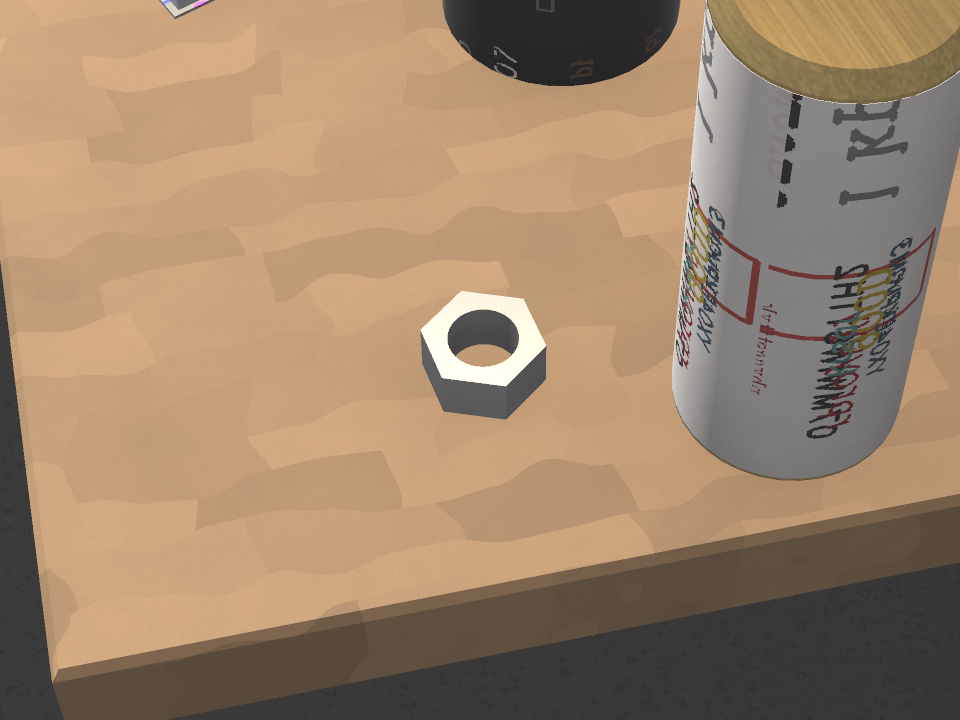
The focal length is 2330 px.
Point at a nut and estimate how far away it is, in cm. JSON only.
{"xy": [479, 328], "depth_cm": 55.0}
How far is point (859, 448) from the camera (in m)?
0.523
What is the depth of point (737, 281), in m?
0.478
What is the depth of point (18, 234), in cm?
57.7
